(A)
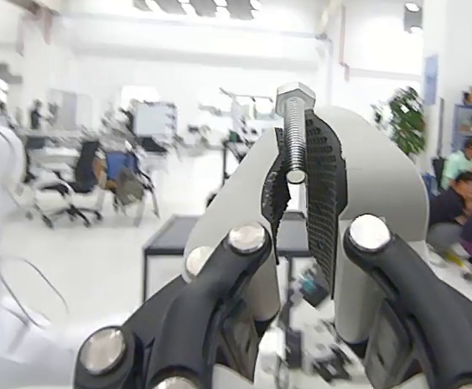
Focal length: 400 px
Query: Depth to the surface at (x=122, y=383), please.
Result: In this image, the depth of the surface at (x=122, y=383) is roughly 0.08 metres.
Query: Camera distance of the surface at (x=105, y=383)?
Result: The photo places the surface at (x=105, y=383) at a depth of 0.08 metres.
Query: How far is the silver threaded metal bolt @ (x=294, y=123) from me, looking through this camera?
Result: From where the picture was taken, the silver threaded metal bolt @ (x=294, y=123) is about 0.13 metres away.
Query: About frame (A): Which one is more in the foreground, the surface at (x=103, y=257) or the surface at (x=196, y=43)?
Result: Of the surface at (x=103, y=257) and the surface at (x=196, y=43), the lower depth value goes to the surface at (x=103, y=257).
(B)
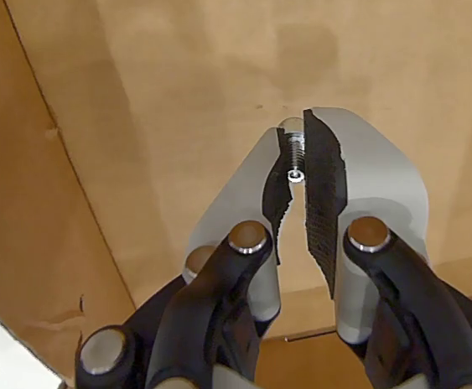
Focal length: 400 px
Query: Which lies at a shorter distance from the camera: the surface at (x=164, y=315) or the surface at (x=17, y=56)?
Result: Between the surface at (x=164, y=315) and the surface at (x=17, y=56), the one closer to the camera is the surface at (x=164, y=315).
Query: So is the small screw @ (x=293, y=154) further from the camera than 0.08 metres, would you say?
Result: Yep.
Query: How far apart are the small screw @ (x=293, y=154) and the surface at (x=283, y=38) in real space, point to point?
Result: As the crow flies, the small screw @ (x=293, y=154) to the surface at (x=283, y=38) is 0.04 metres.
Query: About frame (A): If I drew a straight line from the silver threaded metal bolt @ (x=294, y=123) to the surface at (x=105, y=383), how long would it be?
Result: The segment joining the silver threaded metal bolt @ (x=294, y=123) and the surface at (x=105, y=383) has a length of 0.08 metres.
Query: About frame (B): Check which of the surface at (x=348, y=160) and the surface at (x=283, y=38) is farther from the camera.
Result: Comparing the surface at (x=283, y=38) and the surface at (x=348, y=160), the more distant object is the surface at (x=283, y=38).
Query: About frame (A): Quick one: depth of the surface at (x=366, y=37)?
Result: The surface at (x=366, y=37) lies at roughly 7.06 metres from the camera.
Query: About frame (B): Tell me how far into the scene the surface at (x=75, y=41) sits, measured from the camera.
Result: The z-distance from the camera to the surface at (x=75, y=41) is 0.14 metres.
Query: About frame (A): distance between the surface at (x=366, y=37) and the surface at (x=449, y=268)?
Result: From the surface at (x=366, y=37) to the surface at (x=449, y=268) it is 5.11 metres.
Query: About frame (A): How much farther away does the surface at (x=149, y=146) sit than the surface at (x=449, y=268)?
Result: The front-to-back separation from the surface at (x=449, y=268) back to the surface at (x=149, y=146) is 2.50 metres.
